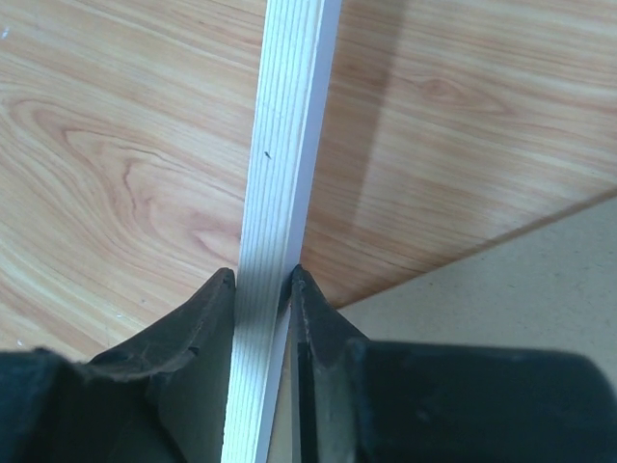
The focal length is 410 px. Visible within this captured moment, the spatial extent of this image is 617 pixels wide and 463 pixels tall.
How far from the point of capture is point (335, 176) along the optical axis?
6.07 inches

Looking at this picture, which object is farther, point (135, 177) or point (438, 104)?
point (135, 177)

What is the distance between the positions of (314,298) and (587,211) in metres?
0.088

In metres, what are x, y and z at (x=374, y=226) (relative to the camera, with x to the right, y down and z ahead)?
(0.024, -0.002, 0.154)

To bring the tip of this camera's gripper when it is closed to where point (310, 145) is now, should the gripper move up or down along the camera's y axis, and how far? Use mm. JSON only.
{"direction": "up", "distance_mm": 44}

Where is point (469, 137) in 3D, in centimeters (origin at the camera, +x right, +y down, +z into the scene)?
(5.2, -3.0, 13.8)

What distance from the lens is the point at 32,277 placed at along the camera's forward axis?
0.725ft

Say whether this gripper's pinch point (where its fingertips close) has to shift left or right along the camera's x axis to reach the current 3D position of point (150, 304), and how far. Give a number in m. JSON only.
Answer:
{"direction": "left", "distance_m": 0.059}

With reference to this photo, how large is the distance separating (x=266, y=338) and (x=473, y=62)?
11.2 cm

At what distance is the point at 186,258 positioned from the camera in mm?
184

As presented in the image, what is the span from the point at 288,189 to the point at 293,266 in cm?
2.8

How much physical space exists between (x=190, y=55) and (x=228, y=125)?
0.032 m

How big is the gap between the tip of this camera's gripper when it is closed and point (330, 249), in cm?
3.1

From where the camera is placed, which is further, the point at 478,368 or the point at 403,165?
the point at 403,165

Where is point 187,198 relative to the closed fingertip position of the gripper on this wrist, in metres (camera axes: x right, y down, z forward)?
(-0.034, -0.032, 0.028)

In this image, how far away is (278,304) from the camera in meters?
0.139

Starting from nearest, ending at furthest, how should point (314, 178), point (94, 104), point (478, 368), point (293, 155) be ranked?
point (478, 368), point (293, 155), point (314, 178), point (94, 104)

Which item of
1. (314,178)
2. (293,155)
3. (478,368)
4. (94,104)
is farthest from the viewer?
(94,104)

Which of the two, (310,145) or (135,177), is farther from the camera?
(135,177)

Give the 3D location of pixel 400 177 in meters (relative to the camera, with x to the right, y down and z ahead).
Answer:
(0.032, -0.019, 0.147)

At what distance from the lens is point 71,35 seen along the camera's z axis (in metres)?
0.177

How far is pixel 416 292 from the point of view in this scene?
0.153 meters

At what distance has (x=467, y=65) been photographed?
0.133 meters

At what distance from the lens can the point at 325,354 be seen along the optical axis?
0.074 metres

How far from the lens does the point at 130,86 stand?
6.81 inches

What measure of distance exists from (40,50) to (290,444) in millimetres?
214
